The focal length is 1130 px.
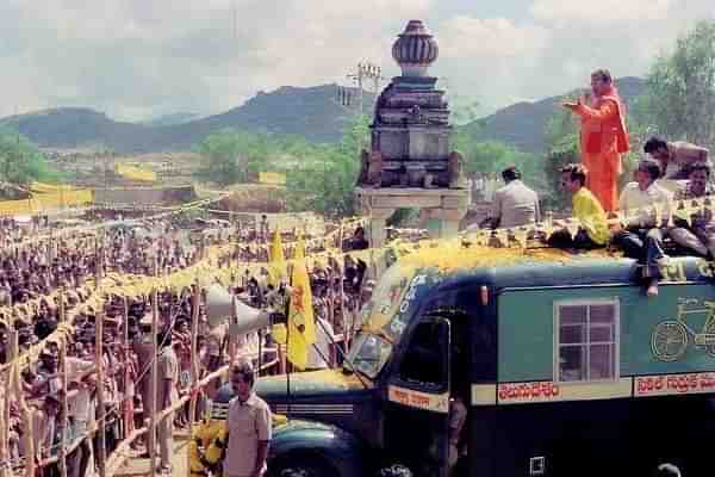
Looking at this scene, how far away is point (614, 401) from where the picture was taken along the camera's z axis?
898 centimetres

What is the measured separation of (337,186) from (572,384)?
193ft

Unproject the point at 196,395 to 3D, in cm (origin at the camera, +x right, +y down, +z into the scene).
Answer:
(-202, 196, 1414)

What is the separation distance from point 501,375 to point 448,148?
18.2m

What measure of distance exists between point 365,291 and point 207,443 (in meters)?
5.20

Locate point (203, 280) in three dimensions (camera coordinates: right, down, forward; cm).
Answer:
(-222, 61, 1628)

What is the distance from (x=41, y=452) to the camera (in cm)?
1075

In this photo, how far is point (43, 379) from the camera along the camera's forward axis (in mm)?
11266

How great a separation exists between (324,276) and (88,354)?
806cm

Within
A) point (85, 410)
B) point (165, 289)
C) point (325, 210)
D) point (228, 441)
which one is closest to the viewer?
point (228, 441)

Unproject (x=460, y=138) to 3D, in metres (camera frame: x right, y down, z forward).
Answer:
(6.71, -6.48, 73.75)

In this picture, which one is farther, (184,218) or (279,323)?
(184,218)

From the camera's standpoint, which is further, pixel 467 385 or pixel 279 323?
pixel 279 323

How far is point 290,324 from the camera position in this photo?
35.6ft

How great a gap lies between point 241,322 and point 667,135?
48341 mm

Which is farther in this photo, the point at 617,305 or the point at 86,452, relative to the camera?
the point at 86,452

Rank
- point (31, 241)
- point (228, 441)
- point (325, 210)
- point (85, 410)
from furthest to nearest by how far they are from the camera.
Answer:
1. point (325, 210)
2. point (31, 241)
3. point (85, 410)
4. point (228, 441)

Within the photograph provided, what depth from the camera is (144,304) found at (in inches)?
690

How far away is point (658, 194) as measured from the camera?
32.6 feet

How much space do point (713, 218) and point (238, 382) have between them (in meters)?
4.32

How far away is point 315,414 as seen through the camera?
9.27m

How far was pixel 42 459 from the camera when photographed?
1079cm

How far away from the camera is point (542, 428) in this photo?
8.89 meters
